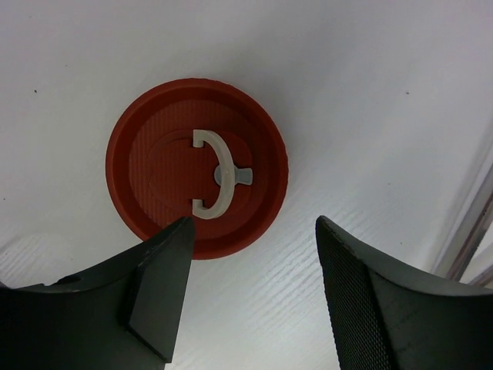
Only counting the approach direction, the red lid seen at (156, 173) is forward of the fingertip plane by 4.5cm.
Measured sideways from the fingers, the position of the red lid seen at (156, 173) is 6.0cm to the left.
